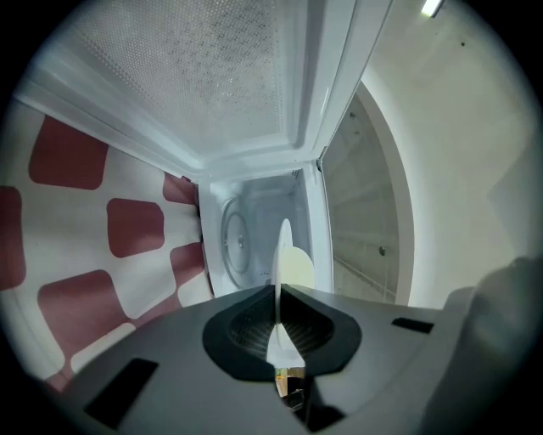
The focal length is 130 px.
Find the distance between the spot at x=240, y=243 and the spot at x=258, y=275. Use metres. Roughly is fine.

0.16 metres

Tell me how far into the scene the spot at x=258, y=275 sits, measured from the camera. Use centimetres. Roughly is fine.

45 centimetres

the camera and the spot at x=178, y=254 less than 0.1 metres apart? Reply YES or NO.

NO

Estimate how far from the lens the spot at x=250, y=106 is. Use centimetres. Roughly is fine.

10 centimetres

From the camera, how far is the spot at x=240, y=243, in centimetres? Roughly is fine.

36 centimetres

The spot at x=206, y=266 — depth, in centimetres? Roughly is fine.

26 centimetres

